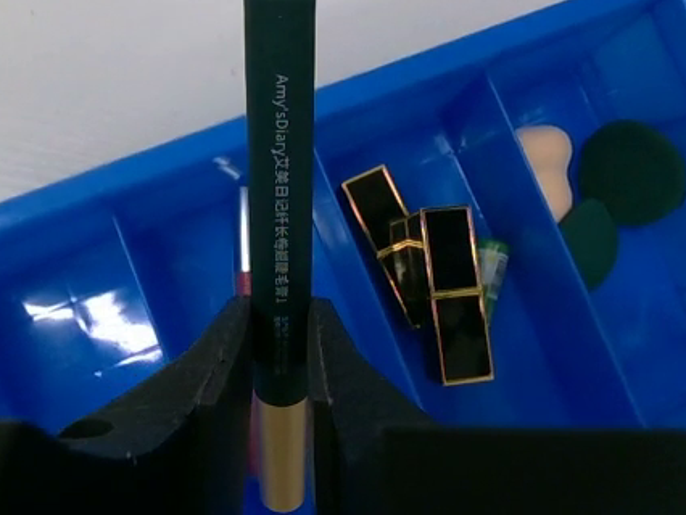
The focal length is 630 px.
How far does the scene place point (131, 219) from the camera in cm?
25.6

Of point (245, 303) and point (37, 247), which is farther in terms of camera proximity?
point (37, 247)

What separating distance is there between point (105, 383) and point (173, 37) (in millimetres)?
169

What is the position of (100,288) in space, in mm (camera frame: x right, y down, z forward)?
(-111, 14, 283)

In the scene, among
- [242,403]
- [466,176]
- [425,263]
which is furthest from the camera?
[466,176]

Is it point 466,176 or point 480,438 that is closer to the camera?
point 480,438

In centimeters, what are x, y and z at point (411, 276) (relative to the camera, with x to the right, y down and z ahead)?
(3.0, 0.8, 28.3)

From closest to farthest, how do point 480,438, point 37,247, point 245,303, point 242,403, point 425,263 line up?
point 480,438, point 242,403, point 245,303, point 37,247, point 425,263

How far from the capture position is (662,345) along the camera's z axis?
1.084ft

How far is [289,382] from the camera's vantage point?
142 millimetres

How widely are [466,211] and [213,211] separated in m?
0.12

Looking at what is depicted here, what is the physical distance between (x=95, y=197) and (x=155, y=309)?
54mm

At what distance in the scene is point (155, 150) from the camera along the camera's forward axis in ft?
0.70

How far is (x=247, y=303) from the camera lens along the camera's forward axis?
0.442ft

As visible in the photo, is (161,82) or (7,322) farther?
(161,82)

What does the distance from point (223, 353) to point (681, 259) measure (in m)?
0.29

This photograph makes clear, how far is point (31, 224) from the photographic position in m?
0.21

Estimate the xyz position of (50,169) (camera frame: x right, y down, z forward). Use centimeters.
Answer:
(-13.7, -4.1, 28.7)

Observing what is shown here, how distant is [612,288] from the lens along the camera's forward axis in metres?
0.33

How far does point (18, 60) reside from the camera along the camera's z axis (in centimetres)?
28.8

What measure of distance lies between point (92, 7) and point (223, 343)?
0.835 feet

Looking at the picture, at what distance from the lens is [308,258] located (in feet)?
0.43
